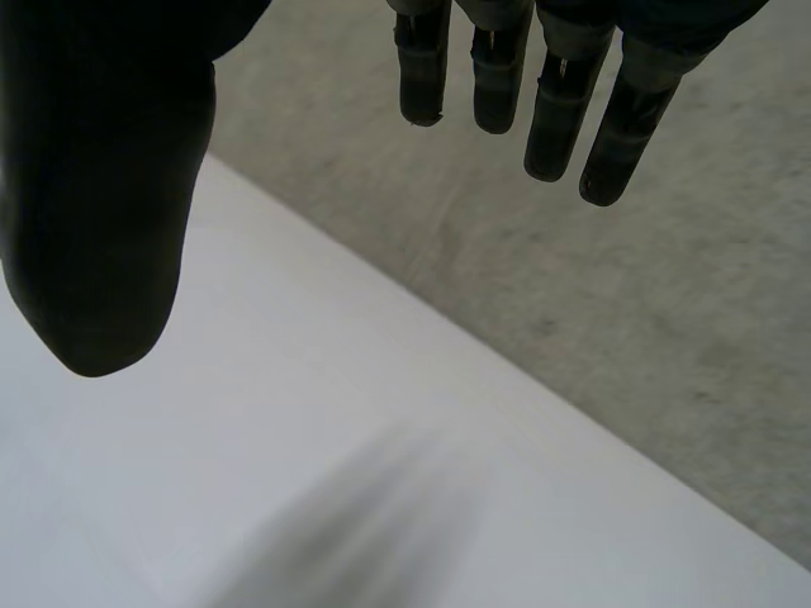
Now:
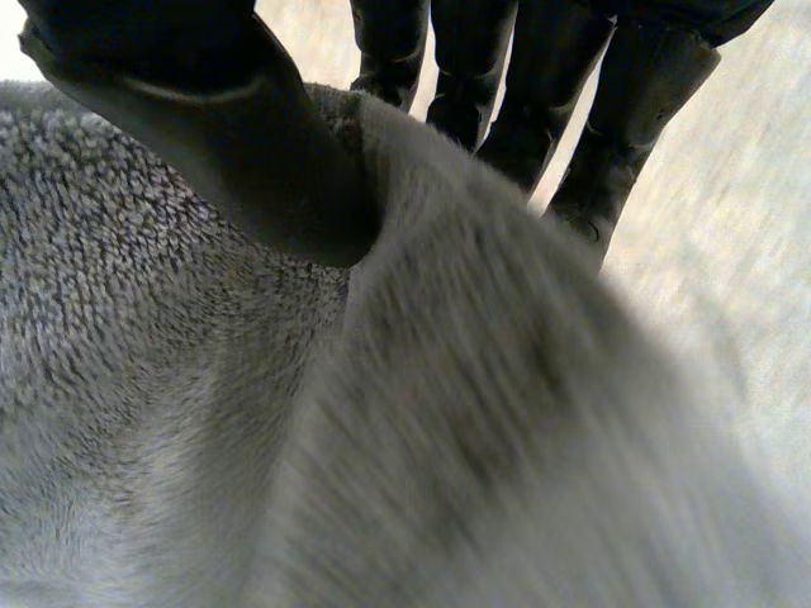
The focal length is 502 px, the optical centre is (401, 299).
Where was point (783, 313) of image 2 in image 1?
out of view
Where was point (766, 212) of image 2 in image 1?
out of view
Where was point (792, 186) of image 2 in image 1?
out of view
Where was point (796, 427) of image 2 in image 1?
out of view
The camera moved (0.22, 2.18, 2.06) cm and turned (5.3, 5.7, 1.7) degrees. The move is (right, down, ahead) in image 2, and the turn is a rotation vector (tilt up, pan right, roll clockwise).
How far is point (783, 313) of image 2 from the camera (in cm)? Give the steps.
In image 1: out of view, so can't triangulate
Depth by eye: about 55.1 cm
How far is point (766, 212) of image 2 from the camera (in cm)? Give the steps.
In image 1: out of view, so can't triangulate
Depth by eye: about 54.7 cm
